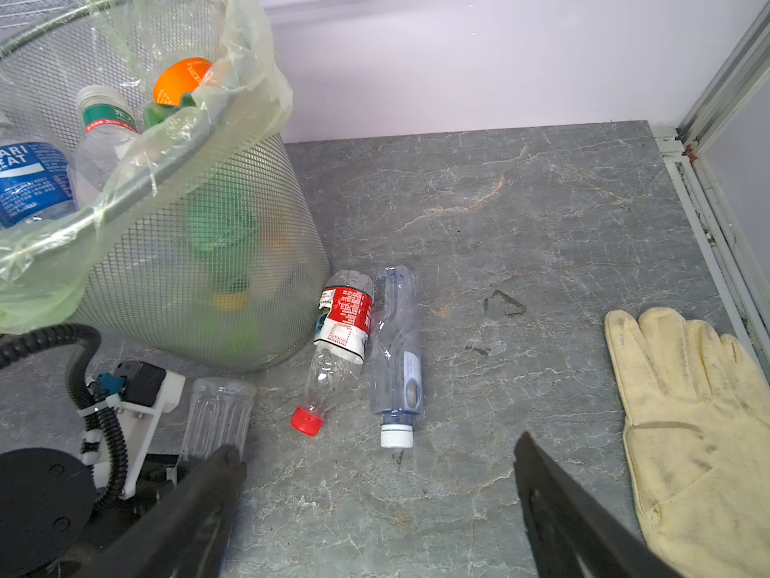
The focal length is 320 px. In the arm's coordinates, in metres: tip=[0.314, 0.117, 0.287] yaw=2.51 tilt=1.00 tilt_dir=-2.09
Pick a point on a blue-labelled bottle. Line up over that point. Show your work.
Blue-labelled bottle: pixel (395, 386)
Where the gripper would land: (418, 474)
Offset right in the image ≈ -0.015 m
Offset up in the image ≈ 0.072 m
Image right, in the arm's axes = (cos(yaw), sin(yaw)) = (cos(2.51), sin(2.51)) = (-0.807, 0.590)
Image up, in the arm's axes = (-sin(yaw), cos(yaw)) = (-0.590, -0.807)
Move = offset right · image right + offset up · image up = -0.015 · (-0.807, 0.590) + 0.072 · (-0.590, -0.807) = (-0.030, -0.067) m
Target = tip + move = (0.314, 0.117) + (-0.030, -0.067) = (0.284, 0.050) m
Length of the move = √((-0.030)² + (-0.067)²) = 0.073 m
Lined up to begin with (within 0.02 m)? 0.073 ≥ 0.02, so no
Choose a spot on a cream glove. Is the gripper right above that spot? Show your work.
Cream glove: pixel (726, 504)
Where the gripper would land: (418, 474)
Offset right in the image ≈ 0.260 m
Offset up in the image ≈ -0.024 m
Image right, in the arm's axes = (cos(yaw), sin(yaw)) = (cos(2.51), sin(2.51)) = (-0.807, 0.590)
Image up, in the arm's axes = (-sin(yaw), cos(yaw)) = (-0.590, -0.807)
Move = offset right · image right + offset up · image up = 0.260 · (-0.807, 0.590) + (-0.024) · (-0.590, -0.807) = (-0.196, 0.173) m
Target = tip + move = (0.314, 0.117) + (-0.196, 0.173) = (0.118, 0.290) m
Length of the move = √((-0.196)² + 0.173²) = 0.261 m
Lined up (within 0.02 m)? 0.261 ≥ 0.02, so no
